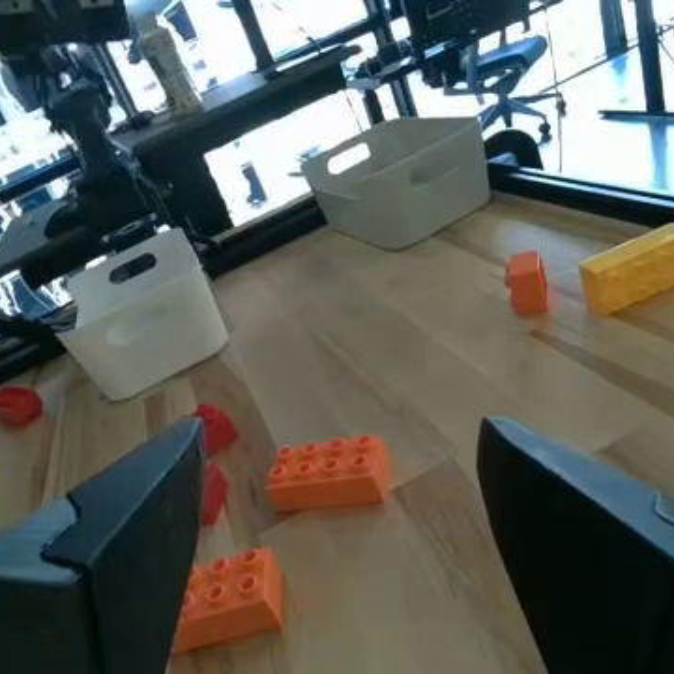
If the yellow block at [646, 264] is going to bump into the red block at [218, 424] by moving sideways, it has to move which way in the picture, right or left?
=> left
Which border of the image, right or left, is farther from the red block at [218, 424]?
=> right
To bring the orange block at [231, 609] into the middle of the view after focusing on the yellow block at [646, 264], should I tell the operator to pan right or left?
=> left
